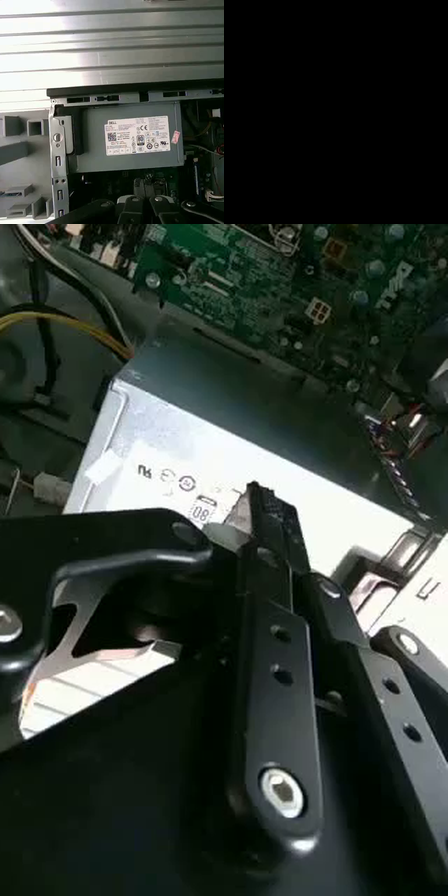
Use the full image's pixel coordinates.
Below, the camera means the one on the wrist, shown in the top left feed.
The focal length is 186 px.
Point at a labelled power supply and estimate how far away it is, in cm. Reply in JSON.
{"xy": [127, 137], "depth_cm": 22.3}
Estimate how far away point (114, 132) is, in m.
0.223
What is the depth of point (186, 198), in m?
0.360
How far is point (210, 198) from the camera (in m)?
0.339
